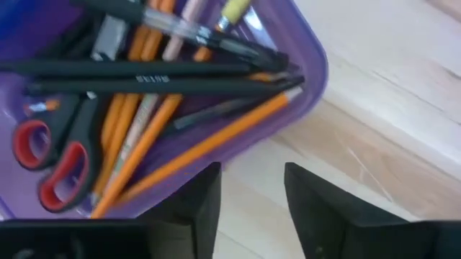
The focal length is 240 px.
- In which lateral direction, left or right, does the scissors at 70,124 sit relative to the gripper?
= left
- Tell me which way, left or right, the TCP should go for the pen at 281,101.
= right
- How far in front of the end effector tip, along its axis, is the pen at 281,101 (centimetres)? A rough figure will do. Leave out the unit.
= 4
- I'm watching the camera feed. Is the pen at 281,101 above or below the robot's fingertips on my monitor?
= above
